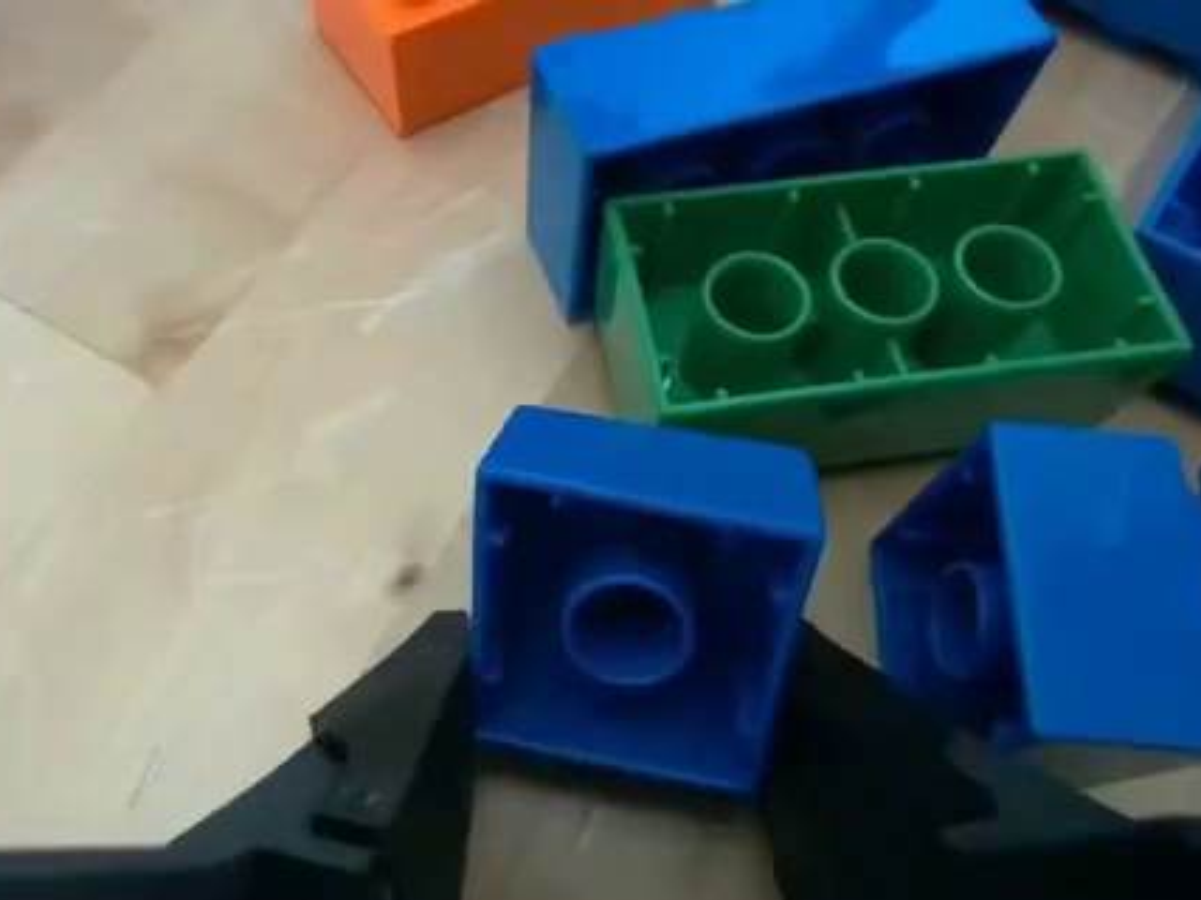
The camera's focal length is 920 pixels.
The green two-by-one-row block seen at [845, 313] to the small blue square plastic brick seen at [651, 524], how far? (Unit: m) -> 0.041 m
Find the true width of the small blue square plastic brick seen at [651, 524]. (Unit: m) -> 0.031 m
